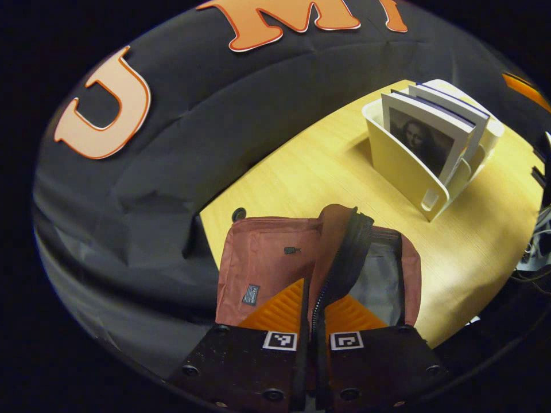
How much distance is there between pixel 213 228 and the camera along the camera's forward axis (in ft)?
1.924

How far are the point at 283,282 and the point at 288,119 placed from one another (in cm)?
49.3

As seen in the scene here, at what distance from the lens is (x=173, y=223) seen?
22.48 inches

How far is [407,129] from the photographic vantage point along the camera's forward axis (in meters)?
0.236

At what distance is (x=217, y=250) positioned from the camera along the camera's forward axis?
536 millimetres

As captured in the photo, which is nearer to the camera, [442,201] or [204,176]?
[442,201]

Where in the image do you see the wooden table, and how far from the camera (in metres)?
[312,172], 0.502 metres

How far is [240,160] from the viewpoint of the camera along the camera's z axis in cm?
54.8

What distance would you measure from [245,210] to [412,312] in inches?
20.26

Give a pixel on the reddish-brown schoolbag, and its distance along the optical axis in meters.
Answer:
(269, 258), 0.360 meters

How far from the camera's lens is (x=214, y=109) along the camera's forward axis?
0.355m

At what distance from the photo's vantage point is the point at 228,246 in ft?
1.335

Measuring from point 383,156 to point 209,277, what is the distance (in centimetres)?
63.4

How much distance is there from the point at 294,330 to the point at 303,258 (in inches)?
10.57

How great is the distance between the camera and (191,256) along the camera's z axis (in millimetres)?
563

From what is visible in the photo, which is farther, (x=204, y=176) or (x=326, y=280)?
(x=204, y=176)

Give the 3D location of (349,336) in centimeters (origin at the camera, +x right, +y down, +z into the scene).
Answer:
(3.0, 6.7, 5.8)

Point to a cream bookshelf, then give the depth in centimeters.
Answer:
(407, 172), 28.2 centimeters

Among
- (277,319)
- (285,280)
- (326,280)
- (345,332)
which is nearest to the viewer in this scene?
(345,332)

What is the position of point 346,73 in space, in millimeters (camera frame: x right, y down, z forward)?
(194, -473, 394)
